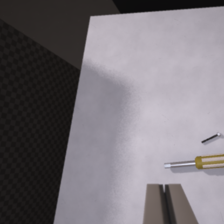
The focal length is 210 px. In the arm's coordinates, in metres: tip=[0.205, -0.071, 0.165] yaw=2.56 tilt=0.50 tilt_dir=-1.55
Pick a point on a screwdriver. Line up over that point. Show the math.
Screwdriver: at (203, 162)
Where the gripper would land: (193, 168)
Gap right in the picture: about 0.015 m
Gap up in the picture: about 0.010 m
Picture right, in the arm's axes = (cos(yaw), sin(yaw)) = (cos(2.56), sin(2.56)) = (-0.836, 0.549)
Picture up, in the arm's axes = (-sin(yaw), cos(yaw)) = (-0.549, -0.836)
Move = gap right * picture right + gap up * picture up = 0.015 * (-0.836, 0.549) + 0.010 * (-0.549, -0.836) = (-0.018, 0.000) m
Target = tip + move = (0.205, -0.071) + (-0.018, 0.000) = (0.187, -0.071) m
Length of the move = sqrt((-0.018)^2 + 0.000^2) = 0.018 m
Lined up to begin with (within 0.02 m)? 0.018 < 0.02, so yes
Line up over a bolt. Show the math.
Bolt: at (211, 137)
Where the gripper would land: (193, 168)
Gap right in the picture: about 0.028 m
Gap up in the picture: about 0.046 m
Picture right, in the arm's axes = (cos(yaw), sin(yaw)) = (cos(2.56), sin(2.56)) = (-0.836, 0.549)
Picture up, in the arm's axes = (-sin(yaw), cos(yaw)) = (-0.549, -0.836)
Move = gap right * picture right + gap up * picture up = 0.028 * (-0.836, 0.549) + 0.046 * (-0.549, -0.836) = (-0.049, -0.023) m
Target = tip + move = (0.205, -0.071) + (-0.049, -0.023) = (0.156, -0.094) m
Length of the move = sqrt((-0.049)^2 + (-0.023)^2) = 0.054 m
Lined up to begin with (within 0.02 m)? 0.054 >= 0.02, so no
